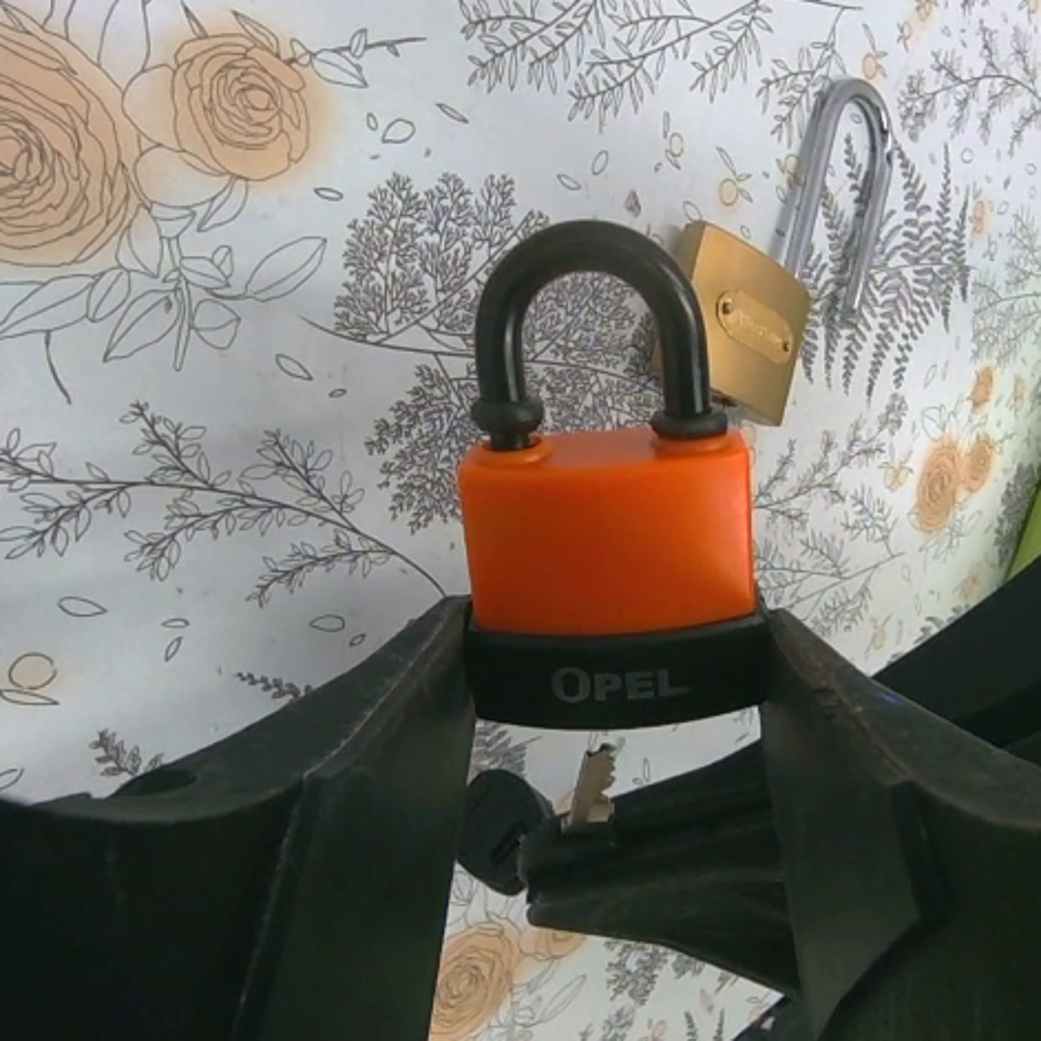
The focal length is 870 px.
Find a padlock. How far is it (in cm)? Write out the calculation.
Pixel: (615, 615)
Edge pixels: (599, 221), (618, 726)
Apparent size = √((618 - 599)² + (726 - 221)²) = 505 px
Actual size ≈ 7.2 cm
Depth = focal length · actual size / apparent size = 870 · 7.2 / 505 = 12.4 cm
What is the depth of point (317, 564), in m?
0.20
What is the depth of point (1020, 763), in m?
0.08
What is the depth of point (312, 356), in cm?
18.6
